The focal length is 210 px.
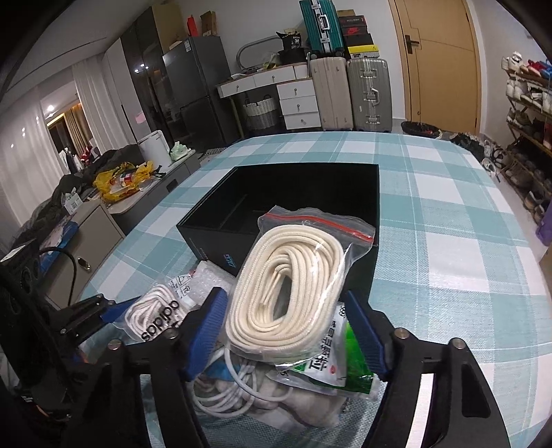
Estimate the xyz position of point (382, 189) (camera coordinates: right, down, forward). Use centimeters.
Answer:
(14.1, -7.3, 28.5)

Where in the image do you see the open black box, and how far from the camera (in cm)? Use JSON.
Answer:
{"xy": [304, 183], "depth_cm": 23.8}

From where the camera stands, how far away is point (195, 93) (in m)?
1.747

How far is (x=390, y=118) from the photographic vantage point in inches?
56.31

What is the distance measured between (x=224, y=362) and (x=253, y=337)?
0.046 metres

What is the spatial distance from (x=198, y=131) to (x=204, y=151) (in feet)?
0.890

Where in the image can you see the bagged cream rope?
(290,286)

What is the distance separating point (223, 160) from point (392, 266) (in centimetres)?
48.6

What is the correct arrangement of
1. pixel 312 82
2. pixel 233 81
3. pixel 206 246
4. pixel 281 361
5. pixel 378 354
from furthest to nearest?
pixel 233 81 → pixel 312 82 → pixel 206 246 → pixel 281 361 → pixel 378 354

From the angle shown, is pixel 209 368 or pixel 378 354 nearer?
pixel 378 354

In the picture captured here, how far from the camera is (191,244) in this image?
19.6cm

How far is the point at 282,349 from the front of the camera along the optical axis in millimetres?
93

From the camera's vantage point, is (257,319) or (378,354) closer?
(378,354)

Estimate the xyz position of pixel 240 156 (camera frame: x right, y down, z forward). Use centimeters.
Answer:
(-11.7, -21.2, 50.8)

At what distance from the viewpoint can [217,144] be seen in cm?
220.1

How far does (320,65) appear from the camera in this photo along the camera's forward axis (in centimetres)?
129.9

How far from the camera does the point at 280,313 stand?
111 millimetres

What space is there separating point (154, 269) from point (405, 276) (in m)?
0.312

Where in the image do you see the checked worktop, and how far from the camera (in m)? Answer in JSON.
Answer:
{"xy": [449, 214], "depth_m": 0.221}

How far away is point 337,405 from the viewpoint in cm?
10.0
